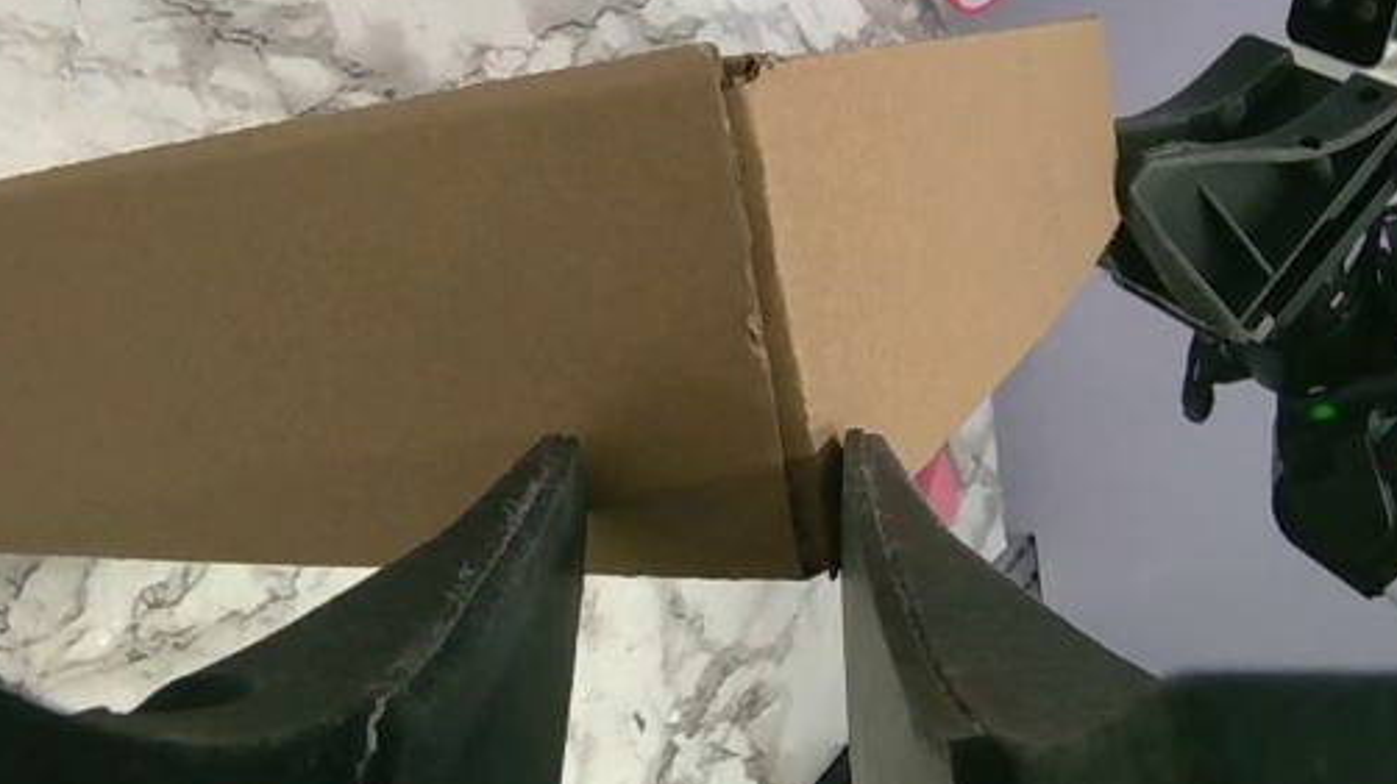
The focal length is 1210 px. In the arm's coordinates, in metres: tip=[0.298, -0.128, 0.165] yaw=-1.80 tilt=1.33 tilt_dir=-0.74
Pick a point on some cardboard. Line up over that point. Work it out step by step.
Cardboard: at (212, 348)
Where the gripper would land: (694, 458)
Gap right in the image ≈ -0.012 m
Gap up in the image ≈ 0.016 m
Image right, in the arm's axes = (cos(yaw), sin(yaw)) = (cos(-1.80), sin(-1.80)) = (-0.227, -0.974)
Image up, in the arm's axes = (-sin(yaw), cos(yaw)) = (0.974, -0.227)
Move = gap right · image right + gap up · image up = -0.012 · (-0.227, -0.974) + 0.016 · (0.974, -0.227) = (0.018, 0.008) m
Goal = tip + move = (0.298, -0.128) + (0.018, 0.008) = (0.316, -0.120) m
Distance to move = √(0.018² + 0.008²) = 0.01970 m
Already lined up (within 0.02 m)? 0.01970 < 0.02, so yes
